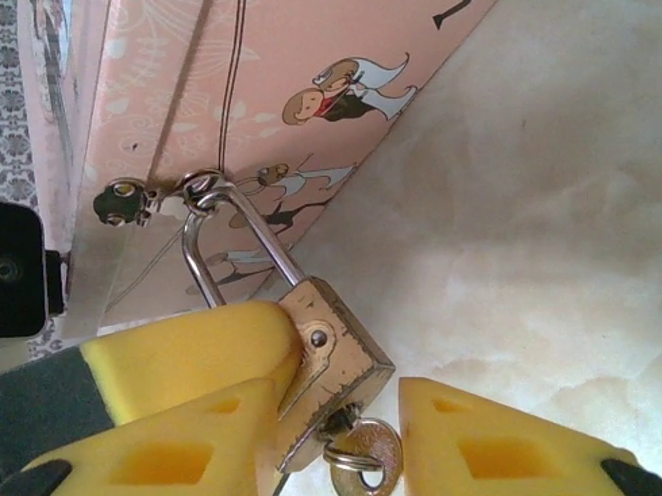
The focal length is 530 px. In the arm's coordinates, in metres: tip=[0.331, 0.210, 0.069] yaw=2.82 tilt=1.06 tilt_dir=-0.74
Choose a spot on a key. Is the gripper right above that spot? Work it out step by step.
Key: at (365, 469)
Where the gripper would land: (541, 343)
Offset right in the picture ≈ 0.002 m
Offset up in the picture ≈ -0.013 m
Picture right, in the arm's axes = (cos(yaw), sin(yaw)) = (cos(2.82), sin(2.82)) = (-0.949, 0.316)
Picture up, in the arm's axes = (-sin(yaw), cos(yaw)) = (-0.316, -0.949)
Move = offset right × picture right + offset up × picture up = 0.002 × (-0.949, 0.316) + (-0.013) × (-0.316, -0.949) = (0.002, 0.013) m
Target = tip + move = (0.331, 0.210) + (0.002, 0.013) = (0.333, 0.223) m
Distance to move = √(0.002² + 0.013²) = 0.013 m
Lined up (within 0.02 m)? 0.013 < 0.02, so yes
